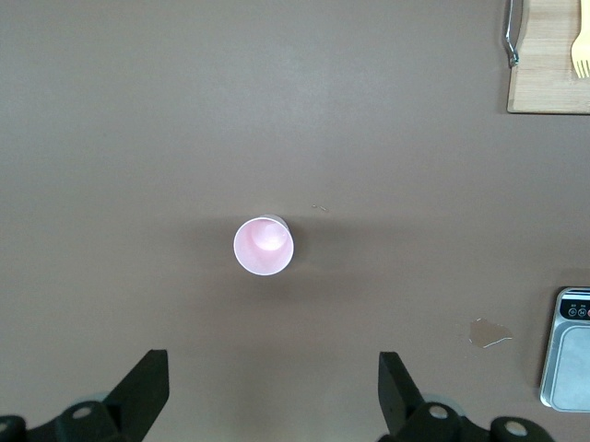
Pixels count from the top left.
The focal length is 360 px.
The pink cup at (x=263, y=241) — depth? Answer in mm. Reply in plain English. The distance between the camera and the pink cup at (x=263, y=241) comes out to 535 millimetres.
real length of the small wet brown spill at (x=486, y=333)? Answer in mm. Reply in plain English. From one end to the other, the small wet brown spill at (x=486, y=333) is roughly 67 millimetres.
